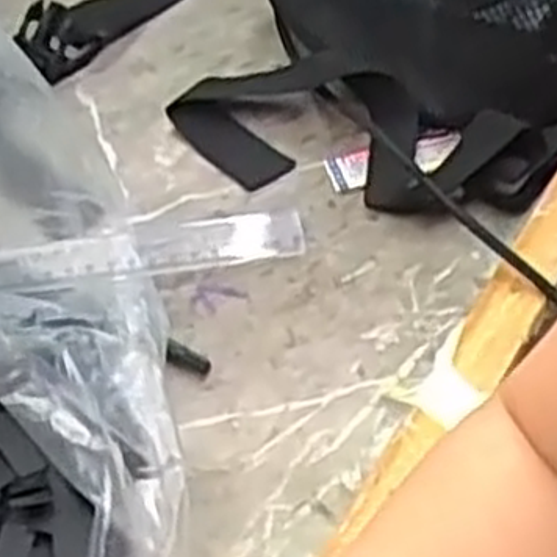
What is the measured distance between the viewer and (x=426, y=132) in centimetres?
64.3

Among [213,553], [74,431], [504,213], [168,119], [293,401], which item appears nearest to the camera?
[74,431]

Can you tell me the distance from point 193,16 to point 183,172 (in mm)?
154

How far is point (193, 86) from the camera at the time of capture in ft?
2.206

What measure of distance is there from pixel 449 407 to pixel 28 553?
0.580 feet

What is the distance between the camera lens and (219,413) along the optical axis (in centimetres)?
52.2

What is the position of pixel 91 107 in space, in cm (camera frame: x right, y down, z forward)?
(-10.5, -9.7, 67.8)

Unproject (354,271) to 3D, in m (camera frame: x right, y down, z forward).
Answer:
(0.037, -0.003, 0.573)

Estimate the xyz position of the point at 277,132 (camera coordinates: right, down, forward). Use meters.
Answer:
(0.000, -0.081, 0.656)

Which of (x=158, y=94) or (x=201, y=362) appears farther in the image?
(x=158, y=94)

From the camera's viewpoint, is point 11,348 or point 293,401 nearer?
point 11,348

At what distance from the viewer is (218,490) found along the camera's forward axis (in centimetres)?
49.5

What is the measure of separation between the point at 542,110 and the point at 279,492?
261 mm

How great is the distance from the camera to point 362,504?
455 mm

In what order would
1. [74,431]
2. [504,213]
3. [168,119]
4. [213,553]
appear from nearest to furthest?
[74,431]
[213,553]
[504,213]
[168,119]

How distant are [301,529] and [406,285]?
141 mm

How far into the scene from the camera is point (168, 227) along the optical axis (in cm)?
60.2

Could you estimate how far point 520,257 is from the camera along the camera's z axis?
0.526m

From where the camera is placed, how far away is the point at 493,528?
0.345 meters

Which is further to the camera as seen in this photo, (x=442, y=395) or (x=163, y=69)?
(x=163, y=69)

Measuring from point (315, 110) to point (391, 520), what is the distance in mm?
338

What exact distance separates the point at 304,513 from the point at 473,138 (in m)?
0.220

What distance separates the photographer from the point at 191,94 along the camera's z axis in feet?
2.176
